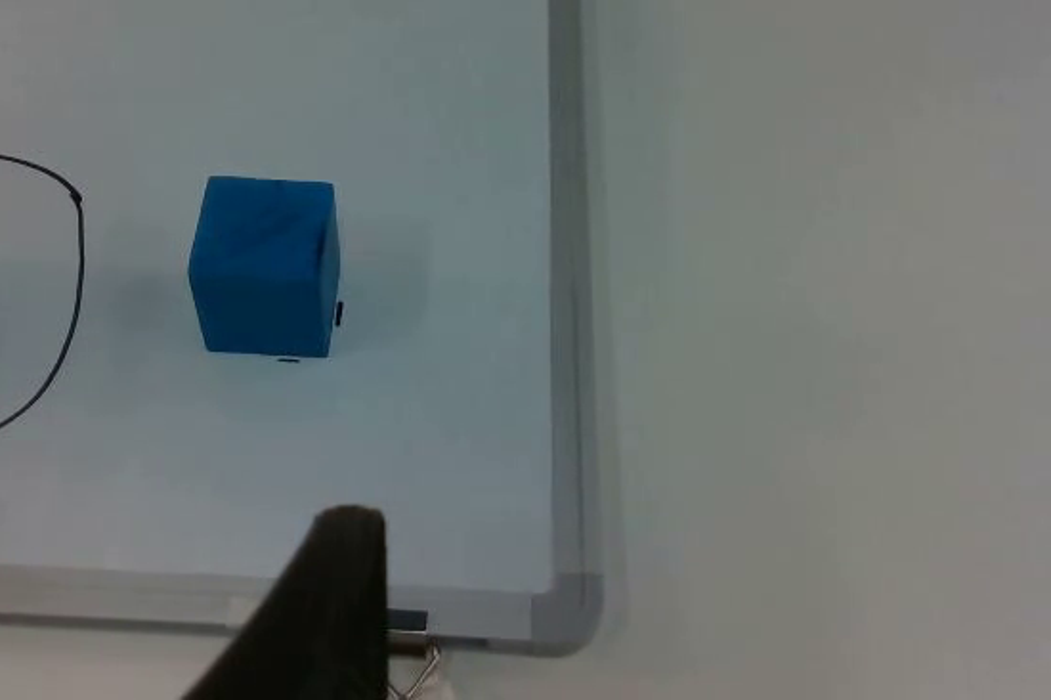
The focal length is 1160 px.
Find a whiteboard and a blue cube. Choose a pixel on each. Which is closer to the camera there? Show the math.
Whiteboard: pixel (144, 67), depth ≈ 57.4 cm
Blue cube: pixel (262, 261), depth ≈ 42.8 cm
Comparison: 42.8 < 57.4
Closer to the camera: blue cube
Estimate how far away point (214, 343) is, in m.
0.457
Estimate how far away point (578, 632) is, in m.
0.390
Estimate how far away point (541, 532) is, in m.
0.414
